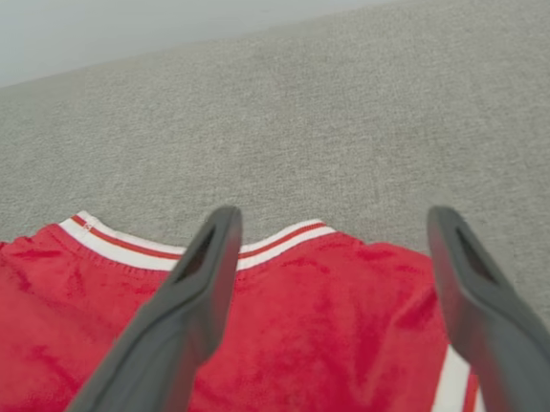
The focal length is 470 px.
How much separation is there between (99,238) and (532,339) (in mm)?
228

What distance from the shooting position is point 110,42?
64.5cm

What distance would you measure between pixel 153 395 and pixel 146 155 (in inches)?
9.91

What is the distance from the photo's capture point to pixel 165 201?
0.267 metres

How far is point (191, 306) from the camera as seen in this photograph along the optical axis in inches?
3.18

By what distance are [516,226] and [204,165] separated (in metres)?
0.172

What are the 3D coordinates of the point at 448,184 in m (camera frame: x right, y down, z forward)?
(0.084, -0.011, 0.219)

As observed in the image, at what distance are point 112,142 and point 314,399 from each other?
232 millimetres

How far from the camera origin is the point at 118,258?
24.4cm

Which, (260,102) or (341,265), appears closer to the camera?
(341,265)

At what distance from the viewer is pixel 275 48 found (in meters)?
0.373

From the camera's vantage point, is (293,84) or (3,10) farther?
(3,10)

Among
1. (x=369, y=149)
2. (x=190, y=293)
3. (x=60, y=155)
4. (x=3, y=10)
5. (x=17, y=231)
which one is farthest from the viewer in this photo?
(x=3, y=10)

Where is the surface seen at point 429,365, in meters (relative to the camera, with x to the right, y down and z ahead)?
(0.052, 0.054, 0.154)

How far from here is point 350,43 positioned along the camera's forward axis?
13.43 inches

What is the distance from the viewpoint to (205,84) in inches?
13.78

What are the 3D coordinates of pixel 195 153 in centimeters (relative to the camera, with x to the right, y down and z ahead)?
(-4.8, -3.2, 29.0)

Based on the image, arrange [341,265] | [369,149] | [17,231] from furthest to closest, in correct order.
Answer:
[17,231]
[369,149]
[341,265]

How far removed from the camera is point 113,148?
1.049 feet

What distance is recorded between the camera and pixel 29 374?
20.6cm

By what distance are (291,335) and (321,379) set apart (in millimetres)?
22

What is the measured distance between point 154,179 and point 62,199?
6.0 centimetres

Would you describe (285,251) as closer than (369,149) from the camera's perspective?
Yes
